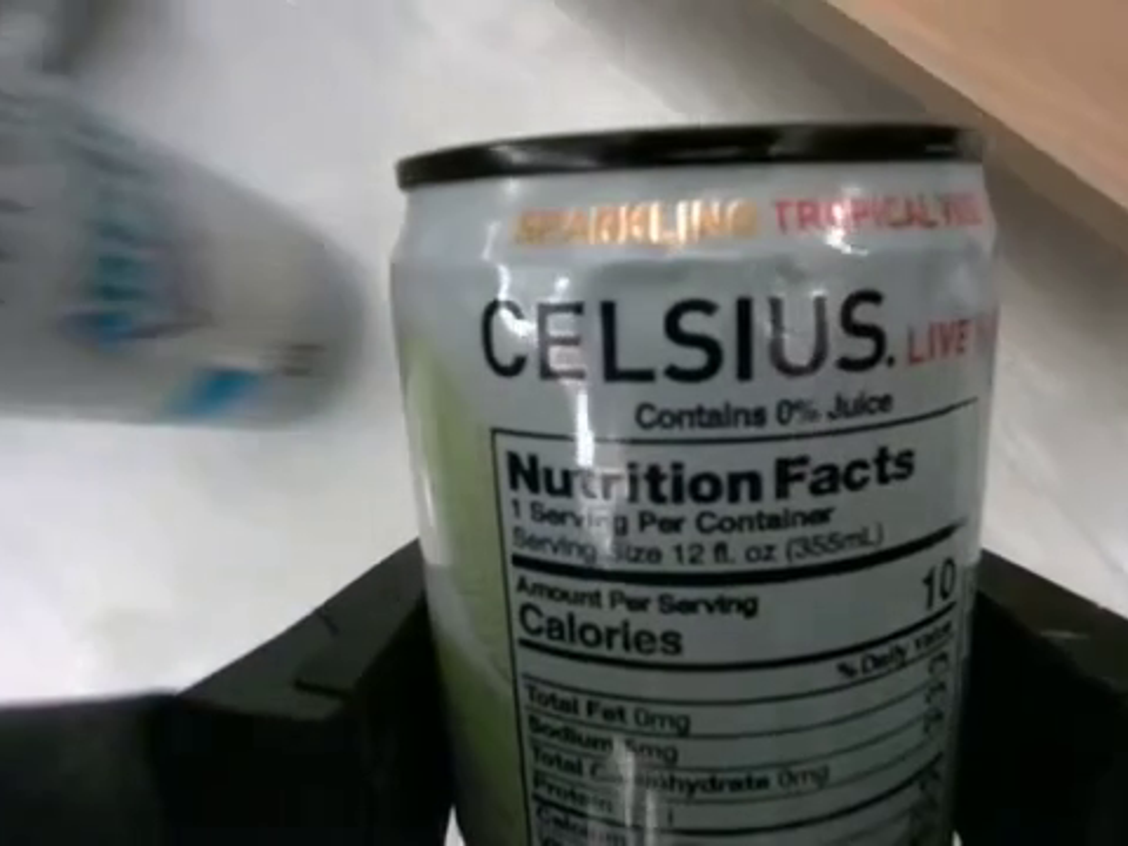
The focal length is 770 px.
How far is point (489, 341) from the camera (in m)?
0.060
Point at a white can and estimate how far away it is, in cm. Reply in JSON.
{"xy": [104, 290], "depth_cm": 12.7}
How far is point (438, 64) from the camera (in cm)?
19.9
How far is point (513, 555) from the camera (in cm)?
6.3
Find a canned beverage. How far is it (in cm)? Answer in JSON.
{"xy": [696, 297], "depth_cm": 5.4}
